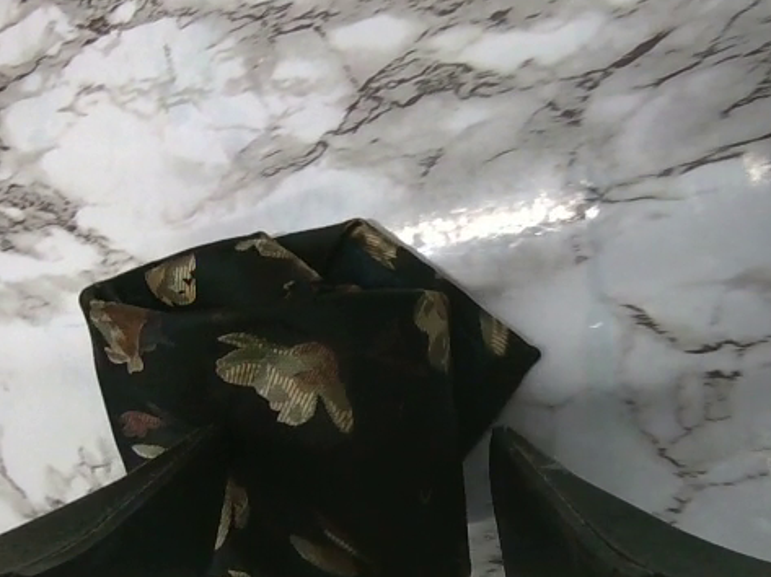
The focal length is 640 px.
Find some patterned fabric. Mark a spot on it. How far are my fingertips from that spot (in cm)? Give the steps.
Where the fingertips would meet: pixel (355, 445), depth ≈ 14.9 cm
Patterned fabric: pixel (354, 374), depth ≈ 13.3 cm
Forward = object depth − fingertip depth = 13.3 − 14.9 = -1.6 cm
Right of the fingertips ≈ 0.1 cm
Down from the fingertips ≈ -1.7 cm
Straight-line distance = √(forward² + right² + down²) = √((-1.6)² + 0.1² + (-1.7)²) = 2.3 cm
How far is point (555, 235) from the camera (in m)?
0.15
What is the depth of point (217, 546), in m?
0.16
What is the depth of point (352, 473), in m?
0.14
